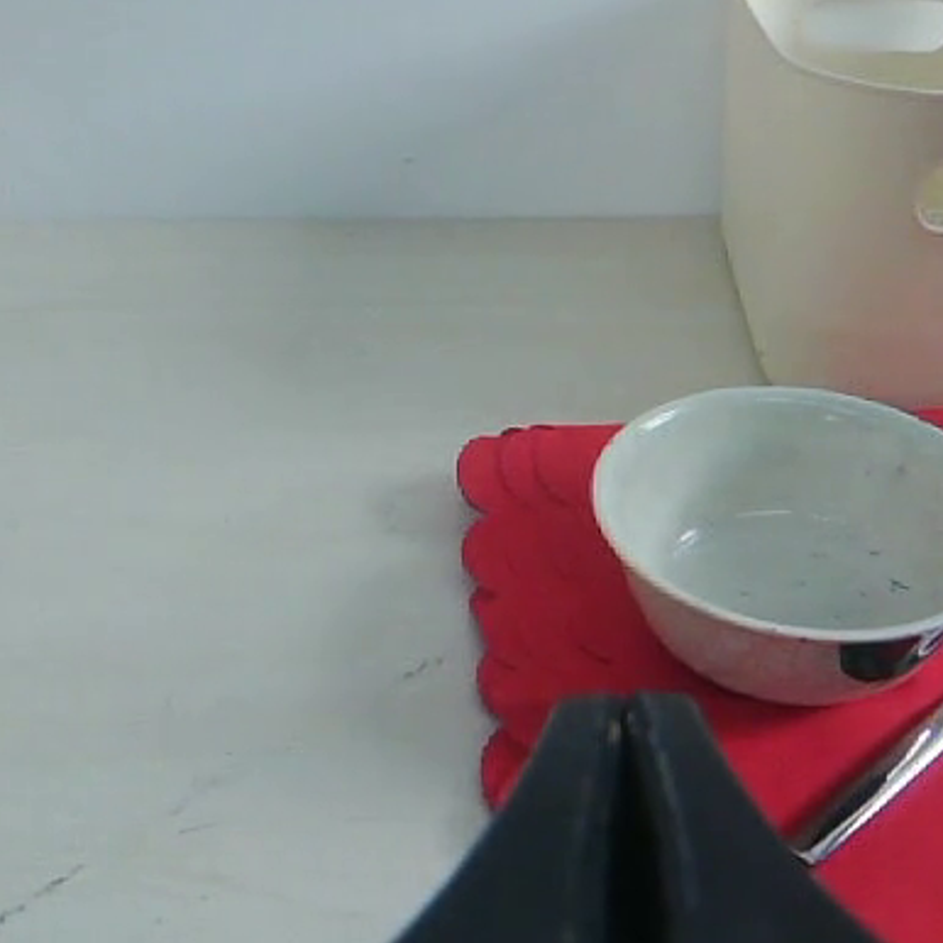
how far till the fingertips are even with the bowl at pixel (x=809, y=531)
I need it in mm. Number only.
270
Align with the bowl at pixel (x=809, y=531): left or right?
right
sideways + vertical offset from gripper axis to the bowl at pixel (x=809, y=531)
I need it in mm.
65 right / 91 down
